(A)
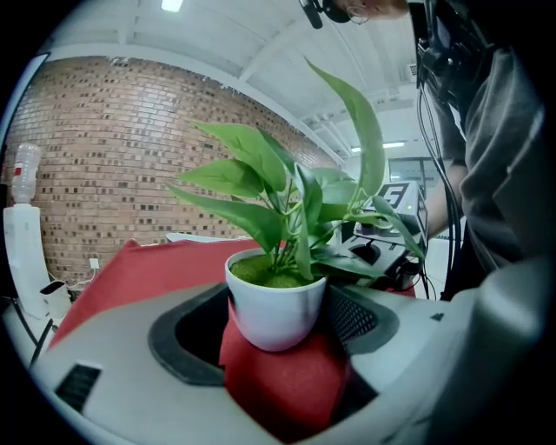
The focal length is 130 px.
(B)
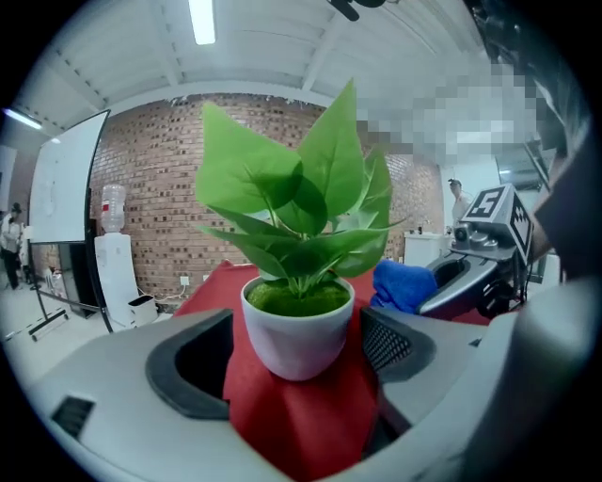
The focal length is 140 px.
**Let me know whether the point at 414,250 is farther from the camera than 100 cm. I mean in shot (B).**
Yes

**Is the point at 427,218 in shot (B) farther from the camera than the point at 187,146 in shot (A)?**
Yes

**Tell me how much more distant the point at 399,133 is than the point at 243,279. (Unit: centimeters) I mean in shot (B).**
187 cm

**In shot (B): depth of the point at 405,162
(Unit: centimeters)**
231 cm

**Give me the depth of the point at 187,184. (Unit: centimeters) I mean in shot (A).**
124 cm

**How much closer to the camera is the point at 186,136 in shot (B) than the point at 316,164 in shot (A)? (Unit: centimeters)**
192 cm

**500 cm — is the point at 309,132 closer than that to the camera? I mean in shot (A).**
Yes

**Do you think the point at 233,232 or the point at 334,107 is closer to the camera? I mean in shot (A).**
The point at 233,232

